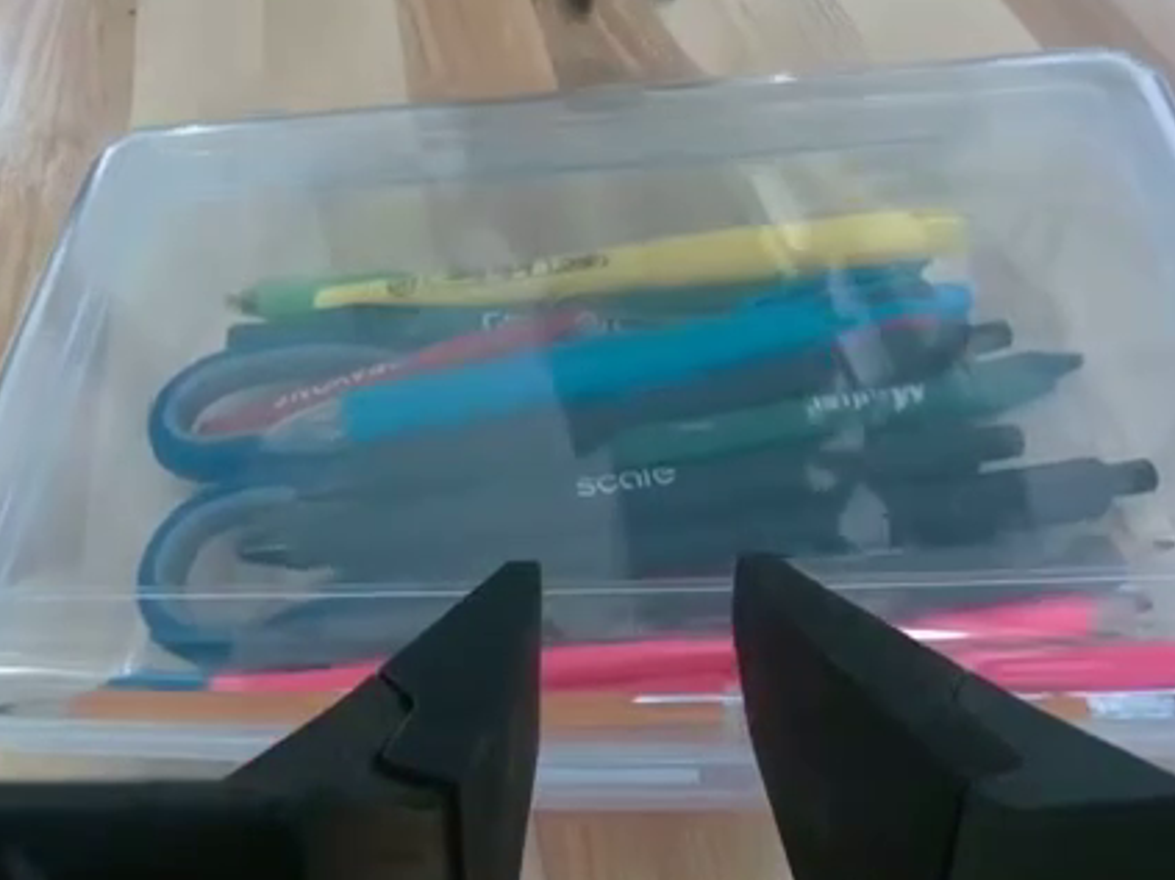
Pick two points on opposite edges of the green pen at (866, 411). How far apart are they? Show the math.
Physical span ~ 9.5 cm
Opposite edges: (614, 461), (1072, 371)
Span in the image = sqrt((1072 - 614)**2 + (461 - 371)**2) = 467 px
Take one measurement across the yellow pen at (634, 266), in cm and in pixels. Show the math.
Physical span ~ 16.7 cm
Opposite edges: (247, 312), (961, 229)
Span in the image = sqrt((961 - 247)**2 + (312 - 229)**2) = 719 px
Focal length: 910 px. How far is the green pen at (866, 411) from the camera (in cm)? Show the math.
Distance from the camera = focal length * physical span / span in the image = 910 * 9.5 / 467 = 18.5 cm
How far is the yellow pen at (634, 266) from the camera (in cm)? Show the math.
Distance from the camera = focal length * physical span / span in the image = 910 * 16.7 / 719 = 21.1 cm
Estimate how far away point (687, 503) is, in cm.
17.5
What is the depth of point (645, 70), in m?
0.249
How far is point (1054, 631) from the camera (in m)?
0.151
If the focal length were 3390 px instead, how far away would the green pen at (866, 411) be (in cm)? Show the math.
Distance from the camera = focal length * physical span / span in the image = 3390 * 9.5 / 467 = 69.0 cm
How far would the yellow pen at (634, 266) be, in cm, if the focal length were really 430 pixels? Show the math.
Distance from the camera = focal length * physical span / span in the image = 430 * 16.7 / 719 = 10.0 cm
